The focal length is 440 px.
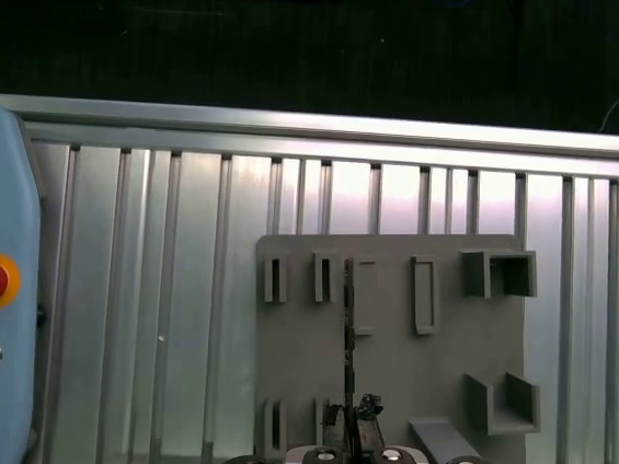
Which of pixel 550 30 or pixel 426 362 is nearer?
pixel 426 362

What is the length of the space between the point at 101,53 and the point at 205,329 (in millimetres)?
1105

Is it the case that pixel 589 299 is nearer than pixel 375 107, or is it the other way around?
pixel 589 299

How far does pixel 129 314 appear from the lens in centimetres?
33.4

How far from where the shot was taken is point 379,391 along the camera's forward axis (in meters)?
0.33

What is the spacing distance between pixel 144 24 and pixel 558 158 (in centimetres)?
115.8

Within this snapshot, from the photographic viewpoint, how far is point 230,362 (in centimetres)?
33.2

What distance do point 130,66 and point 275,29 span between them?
0.40 m

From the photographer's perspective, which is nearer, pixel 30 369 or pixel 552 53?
pixel 30 369

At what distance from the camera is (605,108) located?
1.19 m

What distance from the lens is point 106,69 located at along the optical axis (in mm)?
1163

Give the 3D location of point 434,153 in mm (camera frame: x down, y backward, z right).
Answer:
(-63, -347, 100)

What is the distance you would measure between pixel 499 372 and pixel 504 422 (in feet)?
0.14

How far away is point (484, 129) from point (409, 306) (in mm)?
156

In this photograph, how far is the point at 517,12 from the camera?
110.8cm

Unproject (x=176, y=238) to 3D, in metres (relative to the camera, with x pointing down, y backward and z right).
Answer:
(0.005, -0.339, -0.102)

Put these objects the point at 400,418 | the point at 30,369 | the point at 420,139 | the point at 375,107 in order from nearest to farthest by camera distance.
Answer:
the point at 30,369 → the point at 400,418 → the point at 420,139 → the point at 375,107

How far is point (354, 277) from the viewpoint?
32.2cm

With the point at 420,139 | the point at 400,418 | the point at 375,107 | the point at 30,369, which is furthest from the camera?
the point at 375,107

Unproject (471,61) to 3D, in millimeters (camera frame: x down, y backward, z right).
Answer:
(-467, -1182, 444)

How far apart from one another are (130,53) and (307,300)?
1095mm

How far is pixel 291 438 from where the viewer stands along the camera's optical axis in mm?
323

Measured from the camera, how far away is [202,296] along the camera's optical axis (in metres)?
0.34
